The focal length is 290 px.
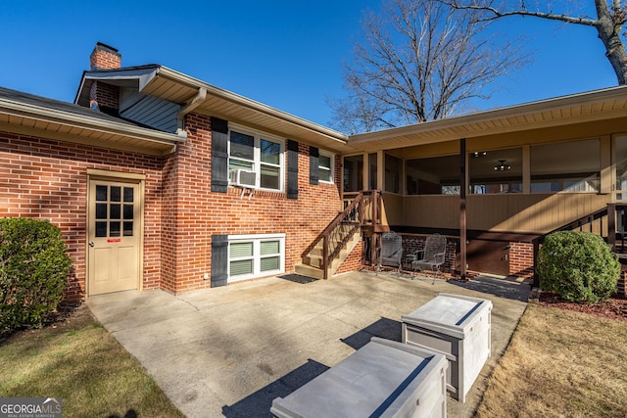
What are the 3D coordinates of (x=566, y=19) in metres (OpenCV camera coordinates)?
(8.90, -6.68, 10.24)

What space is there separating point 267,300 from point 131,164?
372cm

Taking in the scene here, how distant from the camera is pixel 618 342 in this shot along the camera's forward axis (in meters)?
3.61

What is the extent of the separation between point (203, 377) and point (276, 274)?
14.8ft

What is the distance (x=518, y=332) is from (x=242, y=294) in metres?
4.47

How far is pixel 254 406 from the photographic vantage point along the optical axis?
2352 mm

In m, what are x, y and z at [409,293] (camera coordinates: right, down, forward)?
(1.93, 1.68, 5.82)

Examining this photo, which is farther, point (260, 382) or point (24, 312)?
point (24, 312)

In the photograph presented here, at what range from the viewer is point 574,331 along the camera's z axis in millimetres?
3936

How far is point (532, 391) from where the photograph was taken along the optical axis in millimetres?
2611

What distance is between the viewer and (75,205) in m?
5.02

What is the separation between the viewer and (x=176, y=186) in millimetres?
5566

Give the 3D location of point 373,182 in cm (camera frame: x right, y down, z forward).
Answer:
(192, -84, 930)

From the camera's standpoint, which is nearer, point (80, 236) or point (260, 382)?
point (260, 382)

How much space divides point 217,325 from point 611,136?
9.27 metres

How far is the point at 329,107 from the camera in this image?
19.7 meters

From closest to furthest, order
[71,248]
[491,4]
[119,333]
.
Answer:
[119,333] → [71,248] → [491,4]

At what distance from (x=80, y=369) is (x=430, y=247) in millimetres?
7709

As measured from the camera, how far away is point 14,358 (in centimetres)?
311

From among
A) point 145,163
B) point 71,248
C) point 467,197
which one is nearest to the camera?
point 71,248

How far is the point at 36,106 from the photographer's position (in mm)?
4180

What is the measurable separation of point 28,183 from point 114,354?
10.9 feet

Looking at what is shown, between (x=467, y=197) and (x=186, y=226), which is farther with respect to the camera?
(x=467, y=197)
